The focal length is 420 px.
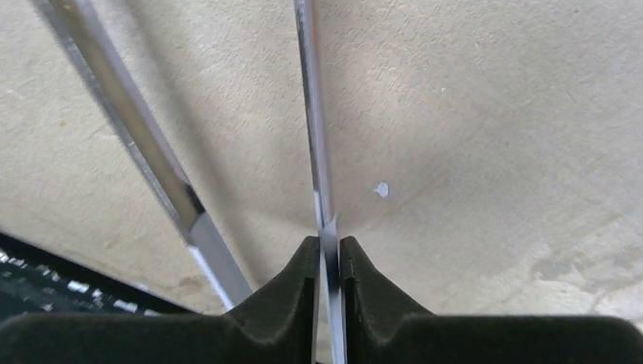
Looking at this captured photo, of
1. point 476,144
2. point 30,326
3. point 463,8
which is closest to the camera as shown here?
point 30,326

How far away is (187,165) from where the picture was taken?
147mm

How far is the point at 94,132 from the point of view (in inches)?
5.59

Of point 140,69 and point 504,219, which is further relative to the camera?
point 504,219

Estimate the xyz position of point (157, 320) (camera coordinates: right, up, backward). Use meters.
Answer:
(-0.014, -0.012, -0.034)

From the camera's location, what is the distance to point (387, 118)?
0.14m

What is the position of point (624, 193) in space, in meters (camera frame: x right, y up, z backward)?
(0.110, -0.004, -0.145)

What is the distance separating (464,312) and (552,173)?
72 millimetres

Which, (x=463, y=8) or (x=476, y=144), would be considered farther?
(x=476, y=144)

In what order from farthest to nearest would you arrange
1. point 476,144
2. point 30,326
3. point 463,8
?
point 476,144 → point 463,8 → point 30,326

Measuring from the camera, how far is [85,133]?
0.14 metres

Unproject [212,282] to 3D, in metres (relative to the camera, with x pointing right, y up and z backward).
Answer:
(-0.043, -0.040, -0.163)

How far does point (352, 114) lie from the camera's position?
135 millimetres

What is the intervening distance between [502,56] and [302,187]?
7.7cm

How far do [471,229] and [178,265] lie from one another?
11.8cm

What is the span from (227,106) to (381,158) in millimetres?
54

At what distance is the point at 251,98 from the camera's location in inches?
5.27

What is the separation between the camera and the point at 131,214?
0.16m

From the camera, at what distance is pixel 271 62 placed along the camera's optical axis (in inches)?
5.05

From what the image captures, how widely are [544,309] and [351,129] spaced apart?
0.396 ft

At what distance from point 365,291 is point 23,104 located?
0.13 meters

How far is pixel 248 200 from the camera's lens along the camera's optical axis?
6.03 inches

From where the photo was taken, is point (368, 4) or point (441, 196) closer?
point (368, 4)
